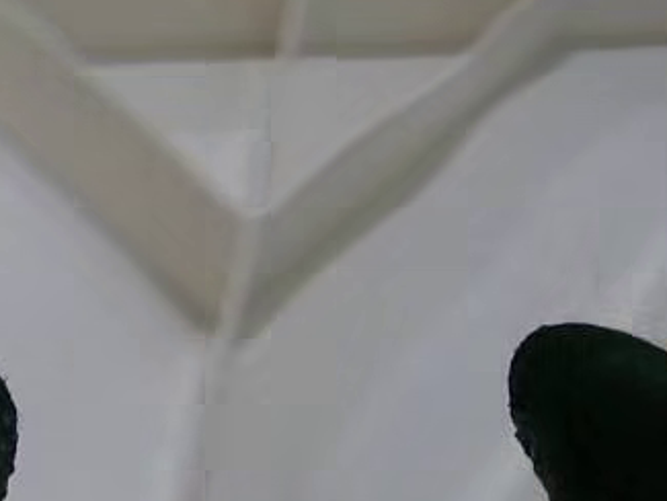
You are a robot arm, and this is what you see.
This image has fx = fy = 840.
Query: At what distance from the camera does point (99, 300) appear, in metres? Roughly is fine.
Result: 0.16 metres, roughly.
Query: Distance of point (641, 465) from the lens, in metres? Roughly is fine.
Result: Maybe 0.08 metres.
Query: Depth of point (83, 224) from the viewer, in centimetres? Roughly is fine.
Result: Depth: 17 centimetres.
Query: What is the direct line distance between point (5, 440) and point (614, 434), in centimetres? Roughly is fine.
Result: Estimated: 7 centimetres.
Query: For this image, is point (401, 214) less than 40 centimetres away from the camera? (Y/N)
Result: Y
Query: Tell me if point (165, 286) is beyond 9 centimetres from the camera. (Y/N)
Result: Y
